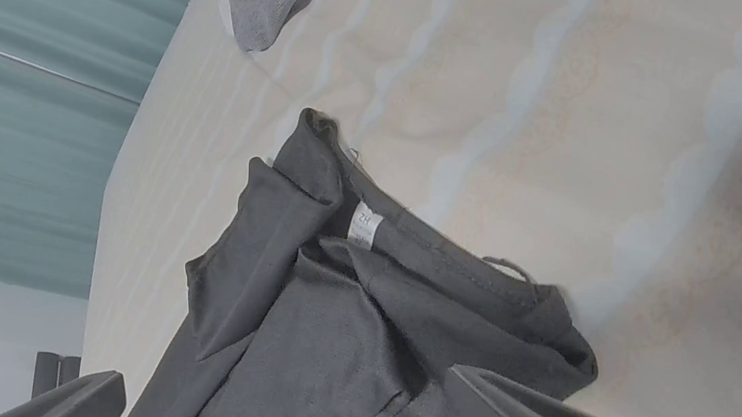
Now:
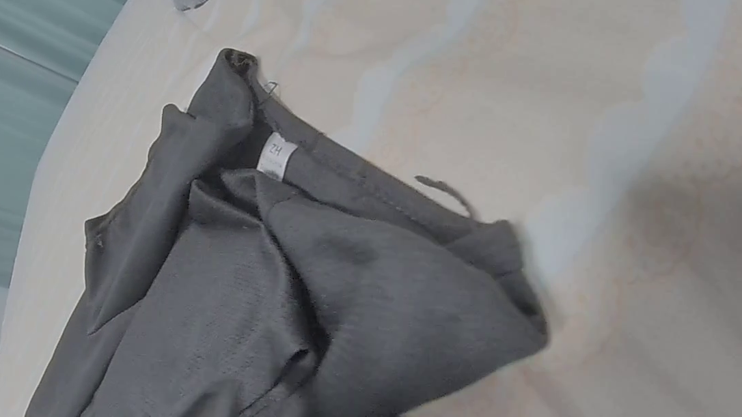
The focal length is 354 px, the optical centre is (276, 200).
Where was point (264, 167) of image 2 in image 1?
[354, 232]
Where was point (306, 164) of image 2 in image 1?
[392, 234]
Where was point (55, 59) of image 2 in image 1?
[111, 82]
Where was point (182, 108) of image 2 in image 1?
[267, 161]
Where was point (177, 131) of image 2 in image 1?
[266, 185]
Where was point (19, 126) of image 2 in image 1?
[83, 147]
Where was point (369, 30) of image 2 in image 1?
[439, 113]
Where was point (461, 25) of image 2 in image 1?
[519, 121]
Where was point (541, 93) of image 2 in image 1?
[580, 196]
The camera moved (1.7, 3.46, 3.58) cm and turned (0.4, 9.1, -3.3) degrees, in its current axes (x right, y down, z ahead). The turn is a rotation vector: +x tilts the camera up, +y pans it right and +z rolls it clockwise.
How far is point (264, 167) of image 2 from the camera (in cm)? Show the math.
Match in image 1: (354, 232)
Lens distortion: small
Corrected for the turn = (354, 232) rotated by (-0.4, -9.1, 3.3) degrees = (295, 237)
Shift in y = 237 - 167 = 70 px
Pixels from centre = 237 - 200 = 37 px
Depth = (focal length * move down - pixels from centre * move ahead) / shift = (354 * 3.46 - 37 * 3.58) / 70 = (1224.84 - 132.46) / 70 = 1092.38 / 70 = 15.6 cm
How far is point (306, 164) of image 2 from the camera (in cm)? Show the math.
Match in image 1: (392, 234)
Lens distortion: small
Corrected for the turn = (392, 234) rotated by (-0.4, -9.1, 3.3) degrees = (330, 240)
Shift in y = 240 - 164 = 76 px
Pixels from centre = 240 - 200 = 40 px
Depth = (focal length * move down - pixels from centre * move ahead) / shift = (354 * 3.46 - 40 * 3.58) / 76 = (1224.84 - 143.2) / 76 = 1081.64 / 76 = 14.2 cm
